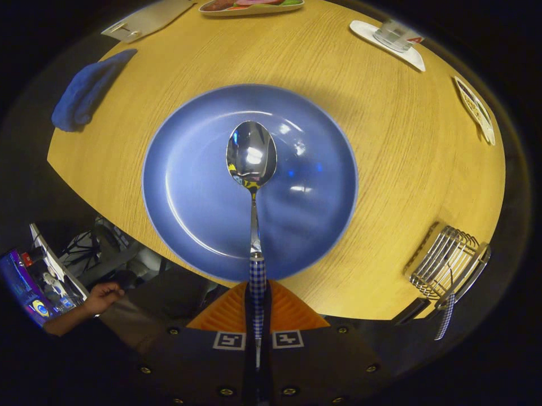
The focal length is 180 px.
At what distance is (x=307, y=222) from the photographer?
179 mm

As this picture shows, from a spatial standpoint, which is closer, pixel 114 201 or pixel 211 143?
pixel 211 143

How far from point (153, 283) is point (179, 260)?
0.875 ft

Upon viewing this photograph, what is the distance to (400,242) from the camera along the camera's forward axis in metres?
0.19

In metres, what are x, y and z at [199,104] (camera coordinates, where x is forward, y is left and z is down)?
(0.144, 0.066, -0.110)

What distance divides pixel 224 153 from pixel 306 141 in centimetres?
8.0

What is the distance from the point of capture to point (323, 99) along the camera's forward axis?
0.537ft

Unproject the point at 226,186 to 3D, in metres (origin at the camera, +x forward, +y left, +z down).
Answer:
(0.181, 0.045, -0.019)

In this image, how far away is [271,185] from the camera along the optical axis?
0.18 m

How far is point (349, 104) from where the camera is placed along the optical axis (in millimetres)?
162

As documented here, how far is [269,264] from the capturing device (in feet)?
0.59

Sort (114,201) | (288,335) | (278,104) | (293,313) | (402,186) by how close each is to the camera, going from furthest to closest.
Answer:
(114,201) > (402,186) > (278,104) > (293,313) > (288,335)

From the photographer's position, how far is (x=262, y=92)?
143 mm

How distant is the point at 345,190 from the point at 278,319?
13.2 centimetres

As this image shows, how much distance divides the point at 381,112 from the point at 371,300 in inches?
11.47

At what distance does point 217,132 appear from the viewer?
166 millimetres

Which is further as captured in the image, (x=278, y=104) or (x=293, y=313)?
(x=278, y=104)

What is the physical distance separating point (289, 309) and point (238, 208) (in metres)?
0.12

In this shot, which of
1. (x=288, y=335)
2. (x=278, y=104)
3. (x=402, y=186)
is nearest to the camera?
(x=288, y=335)

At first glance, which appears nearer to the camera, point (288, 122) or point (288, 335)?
point (288, 335)

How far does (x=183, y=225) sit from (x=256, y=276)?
4.34 inches

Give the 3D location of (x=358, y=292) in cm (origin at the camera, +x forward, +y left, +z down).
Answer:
(20.6, -12.3, 14.0)

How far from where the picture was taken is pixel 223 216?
186 millimetres
